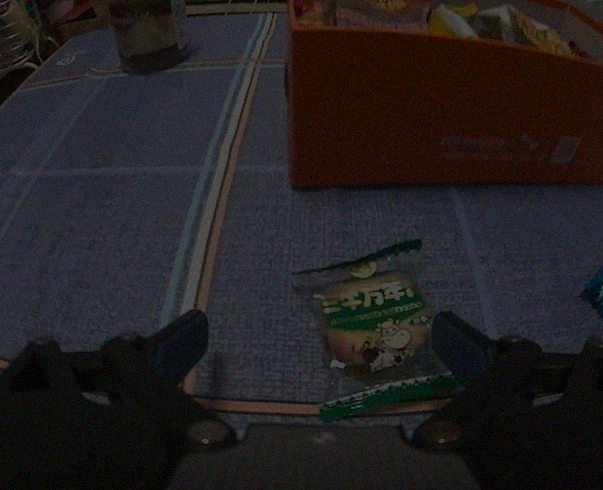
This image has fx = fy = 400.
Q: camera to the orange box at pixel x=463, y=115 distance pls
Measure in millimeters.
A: ~204 mm
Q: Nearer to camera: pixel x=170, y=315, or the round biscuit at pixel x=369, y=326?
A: The round biscuit at pixel x=369, y=326
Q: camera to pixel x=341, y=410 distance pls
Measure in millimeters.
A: ~159 mm
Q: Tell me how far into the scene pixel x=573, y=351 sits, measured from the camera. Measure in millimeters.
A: ~173 mm
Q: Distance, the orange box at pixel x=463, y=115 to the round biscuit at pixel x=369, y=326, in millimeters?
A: ~131 mm
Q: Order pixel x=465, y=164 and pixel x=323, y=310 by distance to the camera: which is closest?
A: Pixel x=323, y=310
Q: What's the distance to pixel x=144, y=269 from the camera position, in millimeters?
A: ~212 mm
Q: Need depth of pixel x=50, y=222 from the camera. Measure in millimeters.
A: ~234 mm
